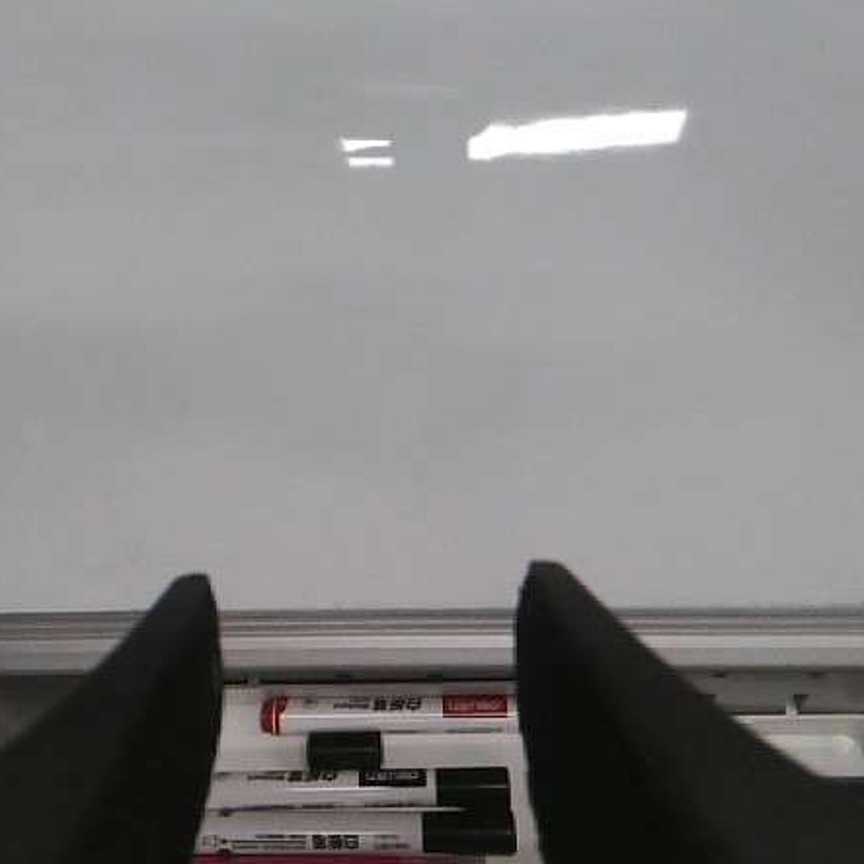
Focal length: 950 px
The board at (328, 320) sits 15.3 cm from the gripper's fingertips.
